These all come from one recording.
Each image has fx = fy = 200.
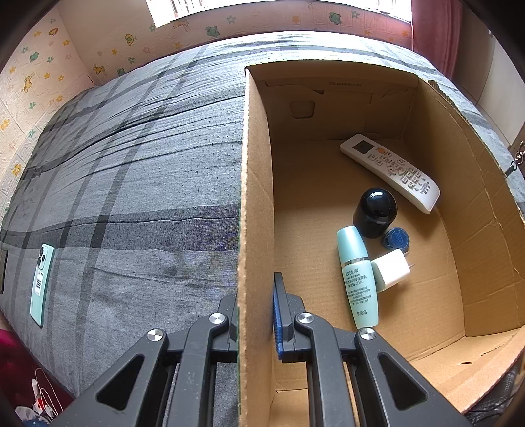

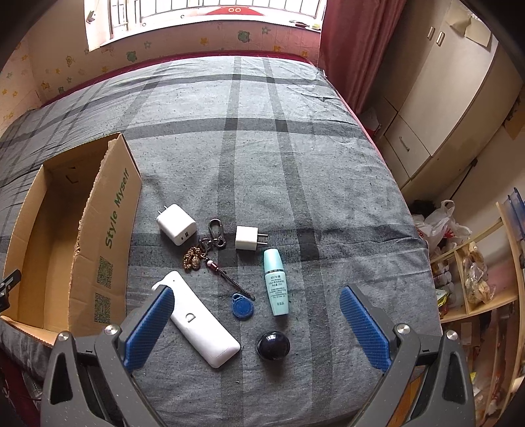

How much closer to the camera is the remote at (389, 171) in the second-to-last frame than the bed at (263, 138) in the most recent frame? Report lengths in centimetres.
21.5 centimeters
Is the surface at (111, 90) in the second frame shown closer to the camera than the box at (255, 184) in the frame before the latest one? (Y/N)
N
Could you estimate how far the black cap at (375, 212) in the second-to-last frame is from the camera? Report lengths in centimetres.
15.2 centimeters
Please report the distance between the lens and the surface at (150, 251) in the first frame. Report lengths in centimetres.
20.6 centimeters
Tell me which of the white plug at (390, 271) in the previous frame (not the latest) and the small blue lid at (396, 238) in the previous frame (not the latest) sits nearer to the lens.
the white plug
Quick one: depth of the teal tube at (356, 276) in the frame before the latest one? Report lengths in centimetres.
14.2 centimeters
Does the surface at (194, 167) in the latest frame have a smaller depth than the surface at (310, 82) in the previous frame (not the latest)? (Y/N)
N
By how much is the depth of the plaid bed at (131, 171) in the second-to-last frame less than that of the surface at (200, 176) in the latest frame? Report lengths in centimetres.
5.9 centimeters
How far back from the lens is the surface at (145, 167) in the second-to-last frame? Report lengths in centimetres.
27.5 centimeters
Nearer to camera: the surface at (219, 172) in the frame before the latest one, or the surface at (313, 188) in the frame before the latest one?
the surface at (313, 188) in the frame before the latest one
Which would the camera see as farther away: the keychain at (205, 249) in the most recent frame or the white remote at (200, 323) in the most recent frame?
the keychain
